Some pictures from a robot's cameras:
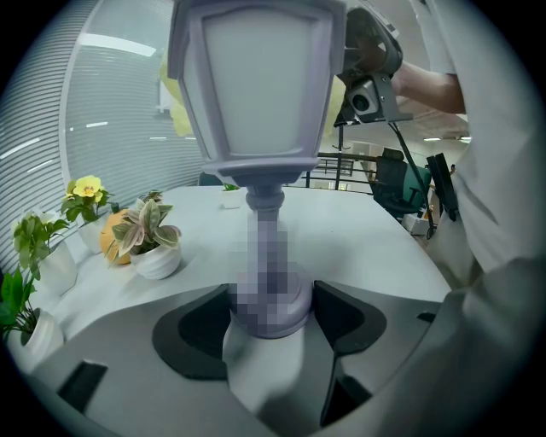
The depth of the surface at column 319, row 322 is 85 millimetres.
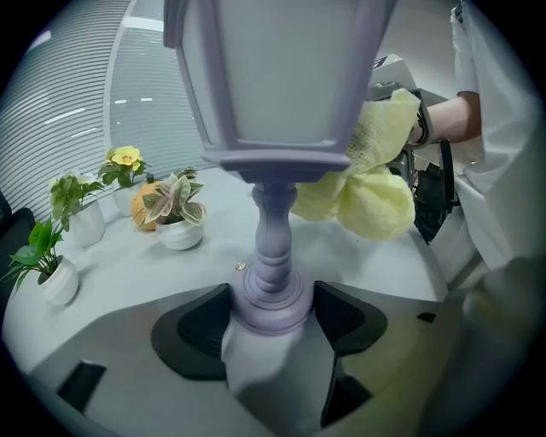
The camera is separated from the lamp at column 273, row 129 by 34 millimetres.
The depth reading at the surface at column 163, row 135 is 495 millimetres.
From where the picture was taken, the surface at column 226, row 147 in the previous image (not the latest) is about 47 millimetres away.
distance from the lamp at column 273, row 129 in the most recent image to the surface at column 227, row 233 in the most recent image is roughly 174 millimetres
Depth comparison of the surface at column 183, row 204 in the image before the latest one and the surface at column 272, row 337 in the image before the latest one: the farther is the surface at column 183, row 204 in the image before the latest one.
